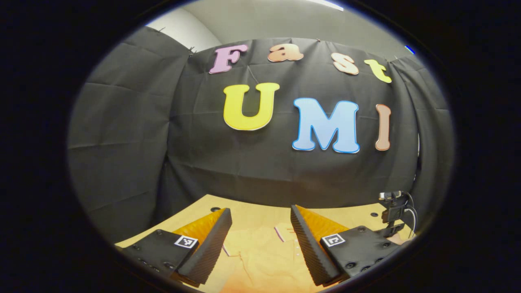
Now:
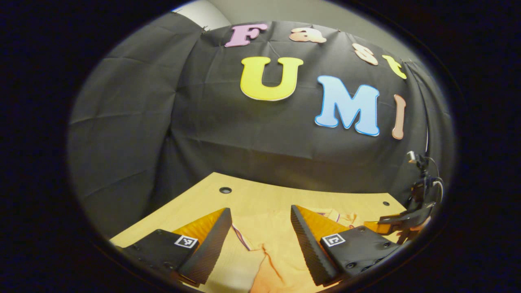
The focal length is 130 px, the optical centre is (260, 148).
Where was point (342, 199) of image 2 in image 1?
[325, 215]
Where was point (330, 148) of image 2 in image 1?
[309, 169]
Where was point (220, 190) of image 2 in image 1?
[212, 209]
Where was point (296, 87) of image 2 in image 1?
[273, 114]
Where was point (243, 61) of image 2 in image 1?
[225, 90]
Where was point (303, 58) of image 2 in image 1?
[279, 81]
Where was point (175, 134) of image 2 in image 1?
[172, 161]
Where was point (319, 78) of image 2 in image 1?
[295, 101]
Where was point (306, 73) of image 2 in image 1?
[284, 97]
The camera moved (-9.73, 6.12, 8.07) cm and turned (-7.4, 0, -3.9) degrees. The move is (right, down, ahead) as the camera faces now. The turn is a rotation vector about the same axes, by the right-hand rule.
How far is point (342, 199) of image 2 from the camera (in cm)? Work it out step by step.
In image 1: (325, 215)
Lens distortion: too large to triangulate
Depth by eye ≈ 52.7 cm
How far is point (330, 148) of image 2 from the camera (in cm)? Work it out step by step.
In image 1: (309, 169)
Lens distortion: too large to triangulate
Depth by eye ≈ 59.2 cm
